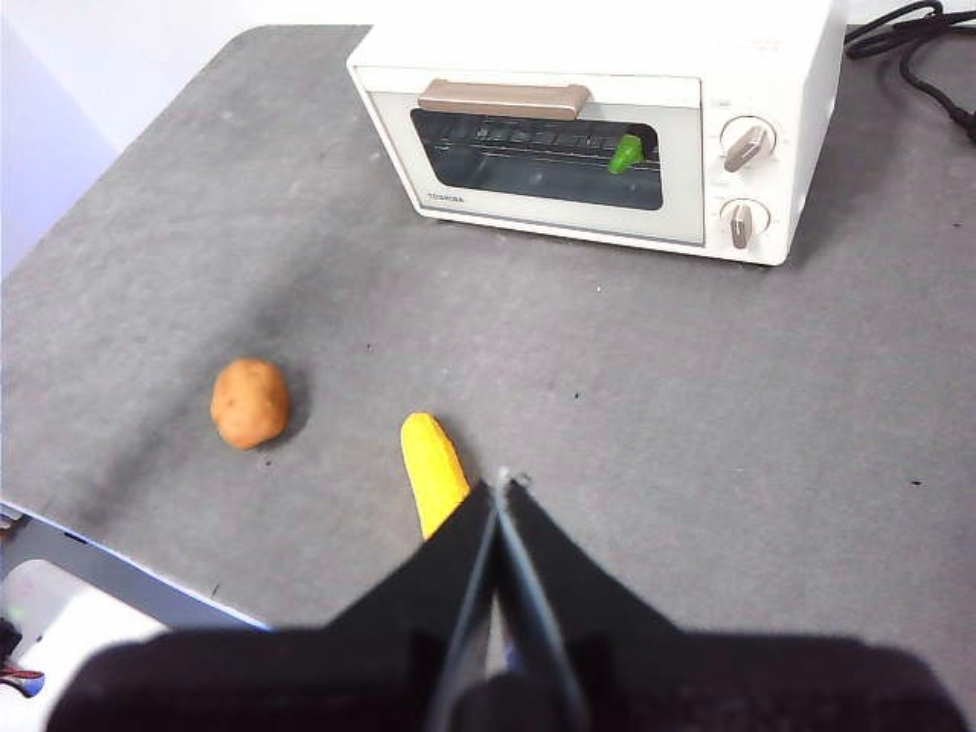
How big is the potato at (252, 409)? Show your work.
True span: about 7.8 cm
Opposite edges: (230, 363), (267, 438)
Span in pixels = sqrt((267 - 230)^2 + (438 - 363)^2) = 84 px
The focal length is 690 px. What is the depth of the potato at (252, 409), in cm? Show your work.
Distance = focal length * true span / span in pixels = 690 * 7.8 / 84 = 64.1 cm
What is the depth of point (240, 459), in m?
0.621
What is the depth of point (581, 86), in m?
0.493
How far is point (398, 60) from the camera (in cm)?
55.3
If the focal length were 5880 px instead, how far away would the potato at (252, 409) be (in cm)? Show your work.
Distance = focal length * true span / span in pixels = 5880 * 7.8 / 84 = 546.0 cm
